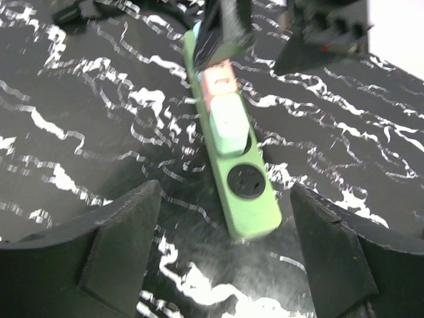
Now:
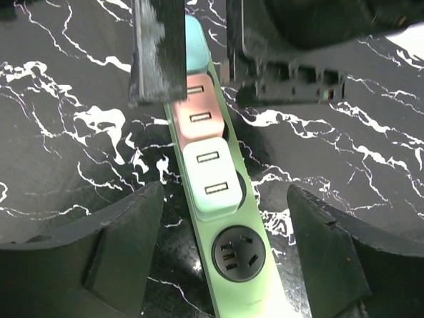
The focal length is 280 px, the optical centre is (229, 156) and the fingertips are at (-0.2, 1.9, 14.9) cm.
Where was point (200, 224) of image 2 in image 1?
[219, 162]
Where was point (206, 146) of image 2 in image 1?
[226, 100]
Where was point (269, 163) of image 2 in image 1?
[270, 130]
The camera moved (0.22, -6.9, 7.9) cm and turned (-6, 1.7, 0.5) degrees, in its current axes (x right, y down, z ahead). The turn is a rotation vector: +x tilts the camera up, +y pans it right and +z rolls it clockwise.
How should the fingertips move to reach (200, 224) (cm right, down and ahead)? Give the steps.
In image 1: (219, 162)
Lens distortion: small
Corrected for the turn = (219, 162) rotated by (6, -1.7, -0.5) degrees = (211, 133)
Parallax in y = 133 − 224 = -91 px
Pixels from centre = 133 − 156 = -23 px
Depth = (focal length × move down − pixels from centre × move ahead) ÷ parallax = (280 × (-6.9) − (-23) × 7.9) ÷ (-91) = (-1932 − (-181.7)) ÷ (-91) = -1750.3 ÷ (-91) = 19.2 cm
Right of the camera = (x − centre x) × depth ÷ focal length = (200 − 229) × 19.2 ÷ 280 = -2.0 cm
Down from the camera = (y − centre y) × depth ÷ focal length = (224 − 156) × 19.2 ÷ 280 = 4.7 cm
From the fingertips = (right, down, depth) − fingertips = (-2.0, 4.7, 19.2) − (-0.2, 1.9, 14.9) = (-1.8, 2.8, 4.3) cm
Between the fingers? no
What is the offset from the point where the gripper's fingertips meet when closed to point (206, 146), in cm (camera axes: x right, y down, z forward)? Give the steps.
In image 1: (226, 100)
Lens distortion: small
Corrected for the turn = (226, 100) rotated by (6, -1.7, -0.5) degrees = (217, 69)
Parallax in y = 69 − 146 = -77 px
Pixels from centre = 69 − 156 = -87 px
Depth = (focal length × move down − pixels from centre × move ahead) ÷ parallax = (280 × (-6.9) − (-87) × 7.9) ÷ (-77) = (-1932 − (-687.3)) ÷ (-77) = -1244.7 ÷ (-77) = 16.2 cm
Right of the camera = (x − centre x) × depth ÷ focal length = (206 − 229) × 16.2 ÷ 280 = -1.3 cm
Down from the camera = (y − centre y) × depth ÷ focal length = (146 − 156) × 16.2 ÷ 280 = -0.6 cm
From the fingertips = (right, down, depth) − fingertips = (-1.3, -0.6, 16.2) − (-0.2, 1.9, 14.9) = (-1.1, -2.5, 1.3) cm
Between the fingers? no
